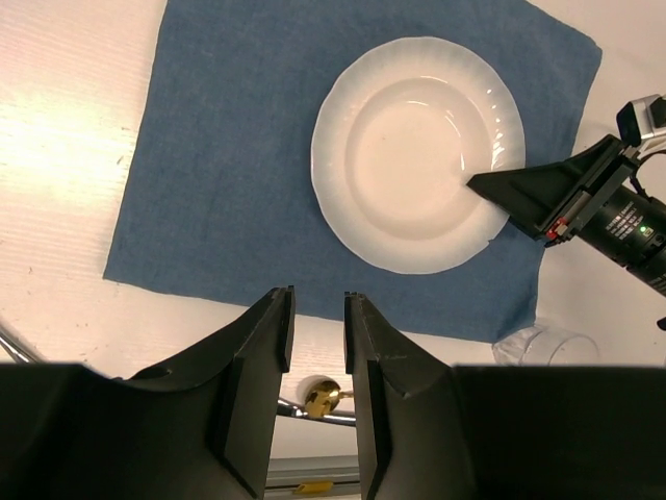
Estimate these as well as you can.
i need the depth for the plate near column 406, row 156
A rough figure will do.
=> 401 millimetres.
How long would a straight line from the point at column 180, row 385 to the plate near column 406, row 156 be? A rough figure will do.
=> 370 millimetres.
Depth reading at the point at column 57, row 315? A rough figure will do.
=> 332 millimetres.
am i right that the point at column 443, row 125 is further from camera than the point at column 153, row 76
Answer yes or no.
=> Yes.
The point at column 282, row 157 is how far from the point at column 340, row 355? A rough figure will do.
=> 212 millimetres.
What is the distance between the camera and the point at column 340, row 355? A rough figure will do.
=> 435 millimetres.
